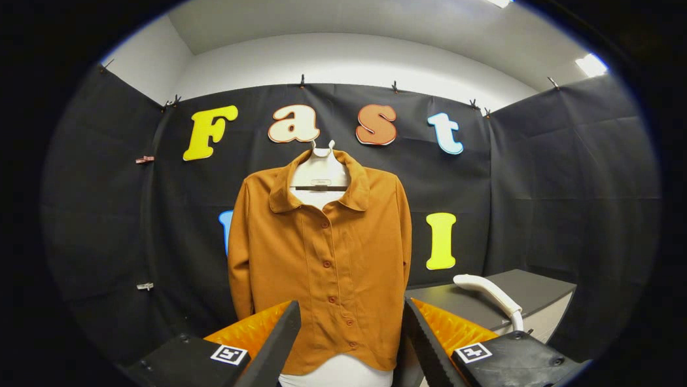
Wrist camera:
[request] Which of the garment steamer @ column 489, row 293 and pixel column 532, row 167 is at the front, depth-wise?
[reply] the garment steamer @ column 489, row 293
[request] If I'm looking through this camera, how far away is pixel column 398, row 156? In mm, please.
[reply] 1014 millimeters
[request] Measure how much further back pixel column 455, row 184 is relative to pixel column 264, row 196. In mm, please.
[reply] 587 millimeters
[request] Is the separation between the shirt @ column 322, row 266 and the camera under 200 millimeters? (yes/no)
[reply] no
